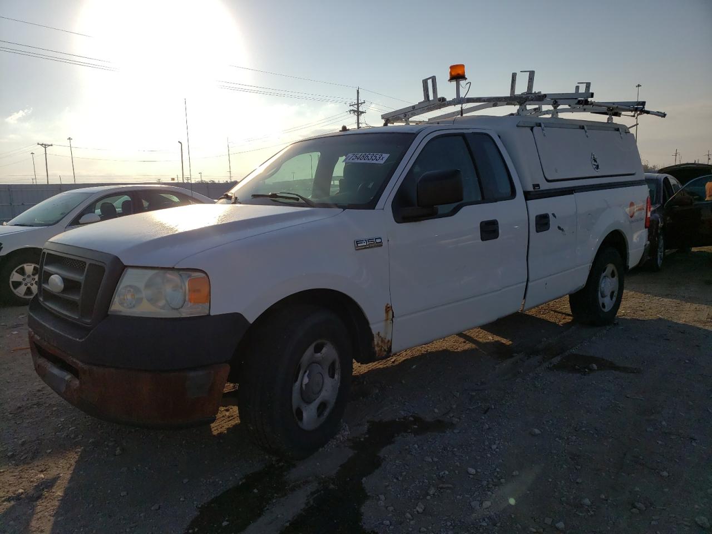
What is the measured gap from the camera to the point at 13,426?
11.4ft

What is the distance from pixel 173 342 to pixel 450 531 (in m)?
1.59

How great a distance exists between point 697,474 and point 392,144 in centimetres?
276

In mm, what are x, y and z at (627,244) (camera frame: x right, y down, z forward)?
(3130, -260, 5863)

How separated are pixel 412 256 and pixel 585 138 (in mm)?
3242

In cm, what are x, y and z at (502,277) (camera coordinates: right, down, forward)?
(118, 8, 412)

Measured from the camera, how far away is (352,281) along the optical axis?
3039 millimetres

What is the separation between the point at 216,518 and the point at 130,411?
0.68 meters

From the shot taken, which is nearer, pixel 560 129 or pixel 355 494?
pixel 355 494

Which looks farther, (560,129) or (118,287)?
(560,129)

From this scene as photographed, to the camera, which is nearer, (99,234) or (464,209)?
(99,234)

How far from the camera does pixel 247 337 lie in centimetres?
276

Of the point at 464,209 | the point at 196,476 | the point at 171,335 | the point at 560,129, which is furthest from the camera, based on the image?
the point at 560,129

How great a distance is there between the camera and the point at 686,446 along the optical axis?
10.3 feet

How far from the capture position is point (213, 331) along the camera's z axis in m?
2.47

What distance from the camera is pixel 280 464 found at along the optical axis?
2979 millimetres

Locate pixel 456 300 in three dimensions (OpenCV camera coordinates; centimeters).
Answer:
(75, 25, 376)

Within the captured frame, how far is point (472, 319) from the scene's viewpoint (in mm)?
3957

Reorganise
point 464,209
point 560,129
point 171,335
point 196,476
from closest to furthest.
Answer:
1. point 171,335
2. point 196,476
3. point 464,209
4. point 560,129

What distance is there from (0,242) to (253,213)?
568cm

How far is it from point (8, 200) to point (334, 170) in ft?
99.5

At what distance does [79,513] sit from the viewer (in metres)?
2.56

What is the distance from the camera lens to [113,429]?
11.2 ft
